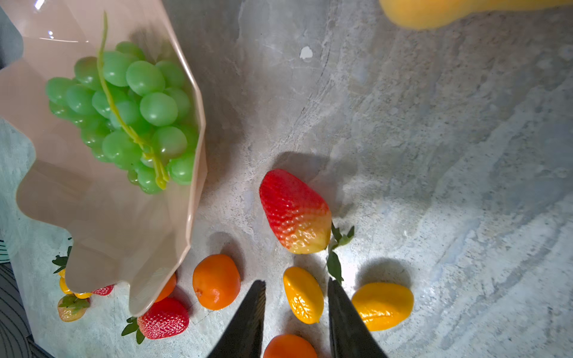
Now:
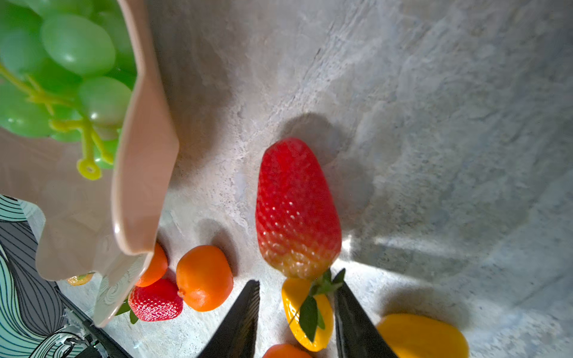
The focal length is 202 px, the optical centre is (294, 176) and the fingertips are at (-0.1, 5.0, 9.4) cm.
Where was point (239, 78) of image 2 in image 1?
[250, 124]
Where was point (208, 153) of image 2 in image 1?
[222, 177]
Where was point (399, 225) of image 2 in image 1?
[362, 217]
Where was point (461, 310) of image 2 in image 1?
[408, 273]
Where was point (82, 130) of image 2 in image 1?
[154, 159]
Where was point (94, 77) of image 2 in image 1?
[164, 127]
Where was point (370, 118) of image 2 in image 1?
[337, 148]
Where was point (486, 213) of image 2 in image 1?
[410, 202]
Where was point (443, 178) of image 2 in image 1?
[383, 183]
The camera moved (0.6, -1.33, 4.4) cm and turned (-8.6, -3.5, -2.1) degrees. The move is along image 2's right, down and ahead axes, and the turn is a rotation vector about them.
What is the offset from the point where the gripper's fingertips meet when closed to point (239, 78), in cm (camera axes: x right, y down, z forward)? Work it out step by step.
Same point in image 1: (250, 124)
Lens distortion: small
With the camera's turn undone = (250, 124) rotated by (8.6, 3.5, 2.1) degrees = (263, 89)
Parallax in x = 263 - 239 = 24 px
Pixels from centre = 263 - 294 = -31 px
Depth = (focal length · move right - pixels from centre · move ahead) / parallax = (202 · 0.6 - (-31) · 4.4) / 24 = (121.2 - (-136.4)) / 24 = 257.6 / 24 = 10.7 cm
Right of the camera ≈ -2.9 cm
Down from the camera ≈ -4.9 cm
Offset = (right, down, depth) - fingertips = (-2.9, -4.9, 10.7) - (-0.1, 5.0, 9.4) = (-2.8, -9.9, 1.3) cm
Between the fingers? no
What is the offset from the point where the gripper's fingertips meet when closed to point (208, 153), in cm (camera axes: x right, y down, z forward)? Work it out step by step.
Same point in image 1: (222, 177)
Lens distortion: small
With the camera's turn undone = (222, 177) rotated by (8.6, 3.5, 2.1) degrees = (235, 144)
Parallax in x = 235 - 208 = 27 px
Pixels from centre = 235 - 294 = -59 px
Depth = (focal length · move right - pixels from centre · move ahead) / parallax = (202 · 0.6 - (-59) · 4.4) / 27 = (121.2 - (-259.6)) / 27 = 380.8 / 27 = 14.1 cm
Right of the camera = (x - centre x) · depth / focal length = (208 - 294) · 14.1 / 202 = -6.0 cm
Down from the camera = (y - centre y) · depth / focal length = (153 - 176) · 14.1 / 202 = -1.6 cm
Offset = (right, down, depth) - fingertips = (-6.0, -1.6, 14.1) - (-0.1, 5.0, 9.4) = (-5.9, -6.6, 4.7) cm
Between the fingers? no
